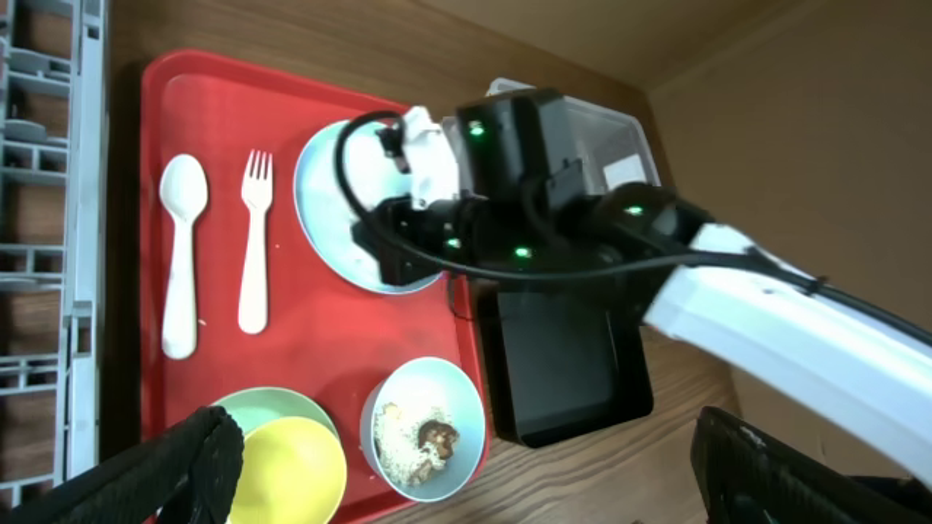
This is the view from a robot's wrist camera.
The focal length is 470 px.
1. The bowl at 428,377 closer than 30 centimeters to the fingertips? (yes/no)
no
